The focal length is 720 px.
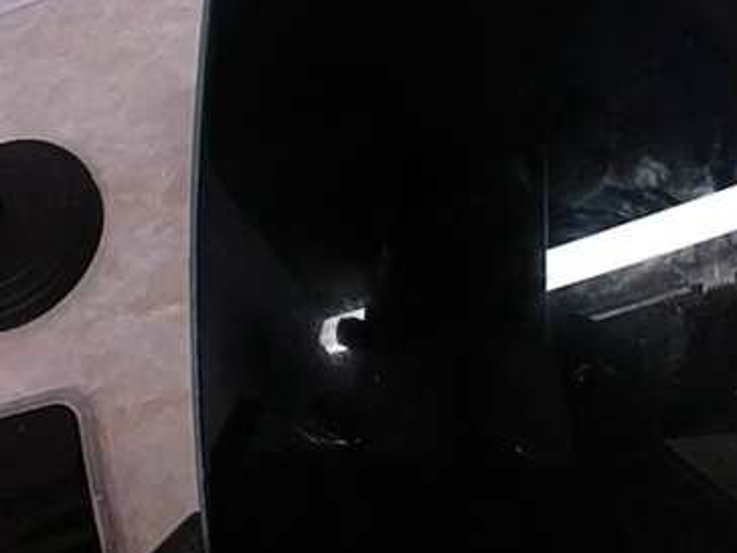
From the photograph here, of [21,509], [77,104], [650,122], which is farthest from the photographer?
[77,104]

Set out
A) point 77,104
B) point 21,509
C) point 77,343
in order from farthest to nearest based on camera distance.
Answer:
point 77,104 > point 77,343 > point 21,509

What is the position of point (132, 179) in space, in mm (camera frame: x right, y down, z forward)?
(-126, -49, 365)

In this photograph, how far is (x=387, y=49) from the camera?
7.4 cm

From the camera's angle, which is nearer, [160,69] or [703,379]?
[703,379]

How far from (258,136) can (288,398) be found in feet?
0.10

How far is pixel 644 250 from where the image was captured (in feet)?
0.24

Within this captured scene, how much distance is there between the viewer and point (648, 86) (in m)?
0.07

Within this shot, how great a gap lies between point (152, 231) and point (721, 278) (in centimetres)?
31.1

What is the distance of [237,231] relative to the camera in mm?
78

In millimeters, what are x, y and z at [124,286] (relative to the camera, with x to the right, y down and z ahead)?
(-116, 7, 329)

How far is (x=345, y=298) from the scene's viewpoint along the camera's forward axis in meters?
0.08

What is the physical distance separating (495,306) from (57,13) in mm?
476

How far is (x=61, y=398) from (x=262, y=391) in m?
0.26

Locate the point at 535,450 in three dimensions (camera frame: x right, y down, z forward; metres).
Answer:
(0.018, 0.020, 0.076)

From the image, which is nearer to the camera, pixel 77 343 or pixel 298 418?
pixel 298 418

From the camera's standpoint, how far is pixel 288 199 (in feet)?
0.25

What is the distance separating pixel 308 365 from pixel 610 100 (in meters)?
0.04

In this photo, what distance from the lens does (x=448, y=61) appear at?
73 millimetres

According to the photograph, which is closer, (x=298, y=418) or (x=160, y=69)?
(x=298, y=418)

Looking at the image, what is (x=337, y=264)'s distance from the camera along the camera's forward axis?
0.253ft

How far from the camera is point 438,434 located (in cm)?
7.8
